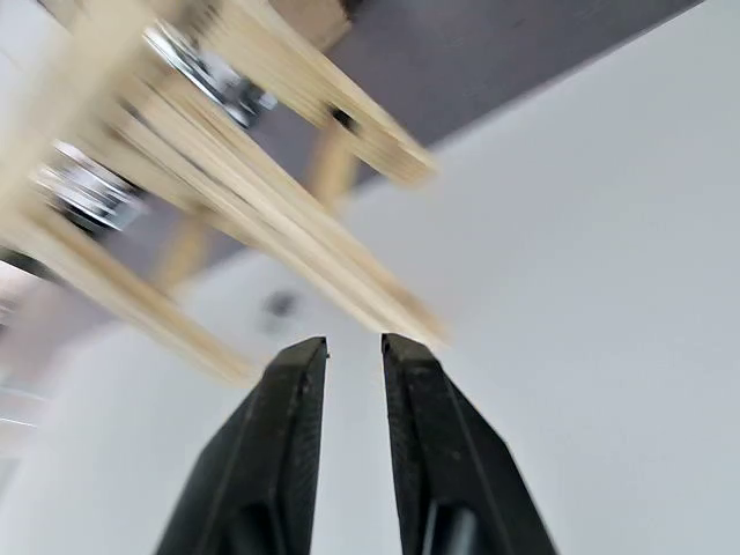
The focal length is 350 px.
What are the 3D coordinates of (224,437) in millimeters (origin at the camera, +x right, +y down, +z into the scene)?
(-25, 24, 64)

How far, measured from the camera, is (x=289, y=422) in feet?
0.209

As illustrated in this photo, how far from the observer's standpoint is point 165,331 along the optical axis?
0.173 meters

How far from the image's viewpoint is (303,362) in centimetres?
7.8

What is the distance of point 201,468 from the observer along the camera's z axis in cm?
6.1

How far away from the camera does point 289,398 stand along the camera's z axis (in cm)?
6.8

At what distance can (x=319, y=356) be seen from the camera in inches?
3.45

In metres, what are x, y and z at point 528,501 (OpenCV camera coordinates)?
(0.028, 0.032, 0.059)

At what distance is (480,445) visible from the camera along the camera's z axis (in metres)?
0.061

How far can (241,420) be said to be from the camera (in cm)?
6.5

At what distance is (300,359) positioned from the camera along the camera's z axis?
3.14 inches
